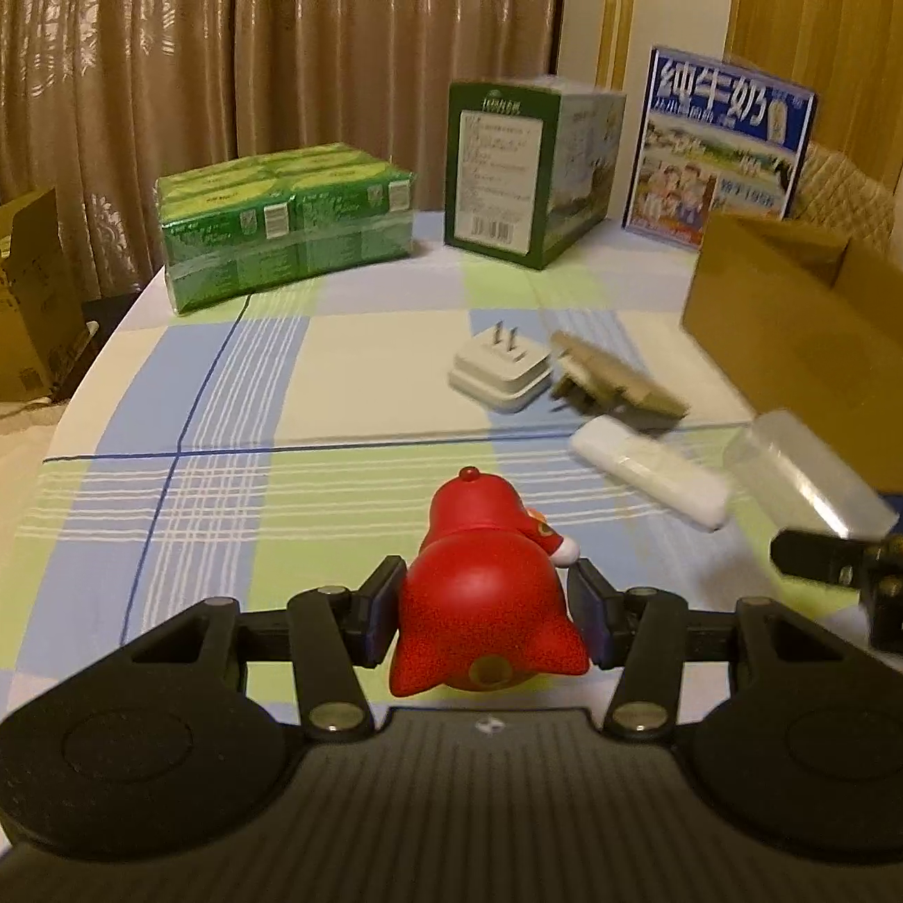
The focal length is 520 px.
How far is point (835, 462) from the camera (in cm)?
17.6
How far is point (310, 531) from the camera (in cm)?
27.9
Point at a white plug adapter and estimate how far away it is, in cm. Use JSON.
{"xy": [501, 368], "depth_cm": 36.0}
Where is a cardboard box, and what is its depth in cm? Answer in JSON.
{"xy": [809, 321], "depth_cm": 31.3}
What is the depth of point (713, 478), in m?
0.314
